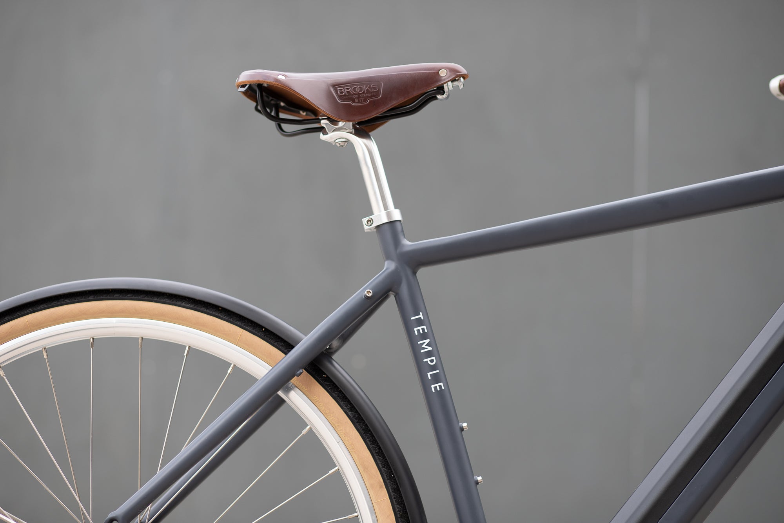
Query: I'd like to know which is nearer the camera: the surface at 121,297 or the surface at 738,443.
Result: The surface at 738,443
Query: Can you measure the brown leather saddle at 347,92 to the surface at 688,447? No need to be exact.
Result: 568 millimeters
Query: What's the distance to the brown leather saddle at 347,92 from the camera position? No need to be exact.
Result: 734 millimeters
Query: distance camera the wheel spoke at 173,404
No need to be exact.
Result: 675 millimeters
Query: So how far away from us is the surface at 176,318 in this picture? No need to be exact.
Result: 744 millimeters
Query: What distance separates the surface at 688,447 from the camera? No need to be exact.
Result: 666 millimeters
